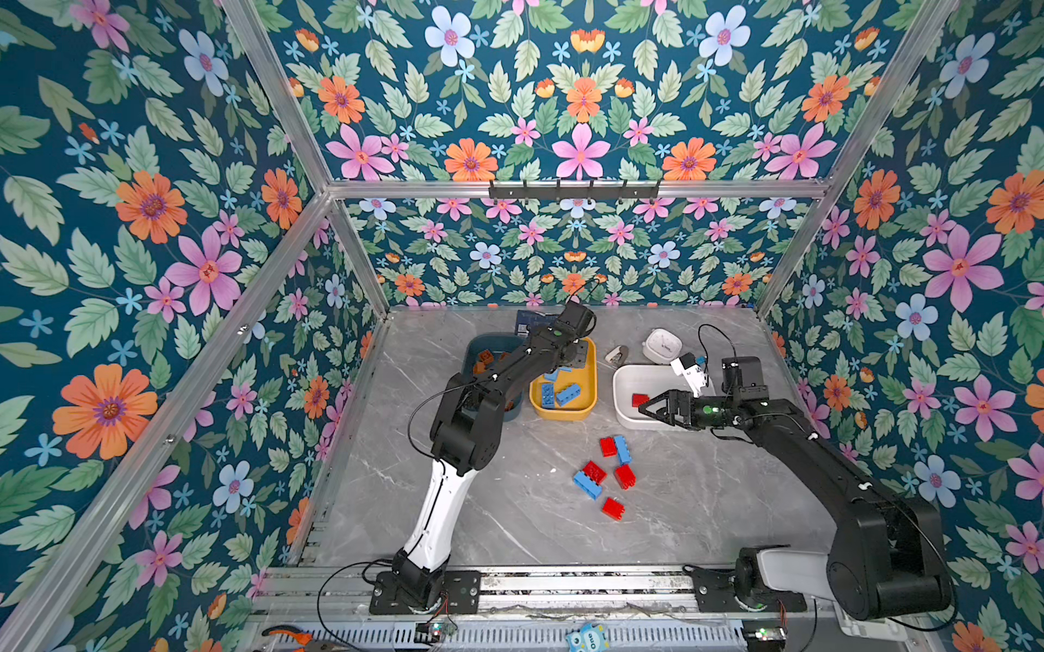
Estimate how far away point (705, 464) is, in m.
0.92
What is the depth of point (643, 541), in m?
0.81
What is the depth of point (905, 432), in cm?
78.0
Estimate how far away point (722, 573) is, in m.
0.76
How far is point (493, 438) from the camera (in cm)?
59.9
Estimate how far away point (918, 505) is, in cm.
43.1
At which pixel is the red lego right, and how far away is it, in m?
(622, 474), 0.881 m
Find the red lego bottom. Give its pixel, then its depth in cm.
(611, 507), 85.3 cm
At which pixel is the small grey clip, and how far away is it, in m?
(617, 356), 1.087 m
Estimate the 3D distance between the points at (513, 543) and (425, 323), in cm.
67.6
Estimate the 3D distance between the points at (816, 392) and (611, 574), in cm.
70.2
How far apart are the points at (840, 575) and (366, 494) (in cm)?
85.2
